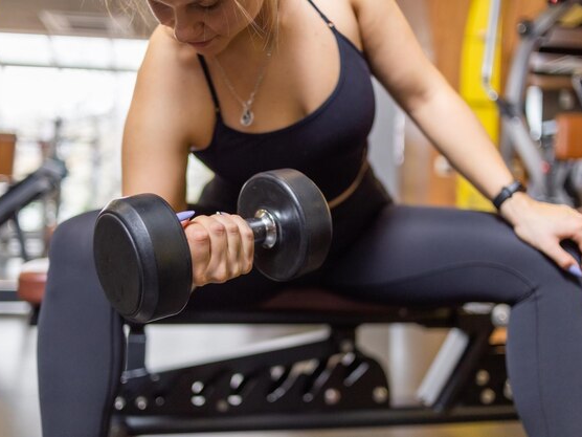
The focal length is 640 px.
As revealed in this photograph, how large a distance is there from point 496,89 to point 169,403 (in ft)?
9.81

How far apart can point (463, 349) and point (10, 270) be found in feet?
8.73

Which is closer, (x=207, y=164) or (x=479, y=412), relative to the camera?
(x=207, y=164)

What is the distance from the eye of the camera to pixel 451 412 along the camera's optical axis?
1.11 meters

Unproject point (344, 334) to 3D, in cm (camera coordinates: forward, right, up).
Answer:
(114, 10, -21)

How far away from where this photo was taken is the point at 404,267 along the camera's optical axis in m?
0.89

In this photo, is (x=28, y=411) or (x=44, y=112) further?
(x=28, y=411)

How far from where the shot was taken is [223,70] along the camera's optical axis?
2.34 ft

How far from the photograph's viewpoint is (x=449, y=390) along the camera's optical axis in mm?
1108

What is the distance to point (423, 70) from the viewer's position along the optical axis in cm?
91

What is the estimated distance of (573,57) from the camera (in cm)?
411

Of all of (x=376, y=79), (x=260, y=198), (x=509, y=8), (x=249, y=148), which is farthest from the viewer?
(x=509, y=8)

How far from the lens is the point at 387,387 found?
3.68 ft

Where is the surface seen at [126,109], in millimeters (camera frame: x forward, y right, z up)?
(679, -175, 116)

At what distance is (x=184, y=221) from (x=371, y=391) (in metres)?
0.67

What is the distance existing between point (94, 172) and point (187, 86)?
24 centimetres

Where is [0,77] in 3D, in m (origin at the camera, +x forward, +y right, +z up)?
(0.60, -0.27, 0.13)

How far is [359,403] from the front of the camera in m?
1.10

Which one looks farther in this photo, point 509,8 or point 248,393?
point 509,8

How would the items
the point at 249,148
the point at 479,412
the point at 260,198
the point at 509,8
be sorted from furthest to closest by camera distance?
the point at 509,8 → the point at 479,412 → the point at 249,148 → the point at 260,198

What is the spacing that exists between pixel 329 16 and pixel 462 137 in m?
0.26

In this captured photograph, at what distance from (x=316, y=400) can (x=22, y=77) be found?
72 cm

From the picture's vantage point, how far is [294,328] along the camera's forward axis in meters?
2.74
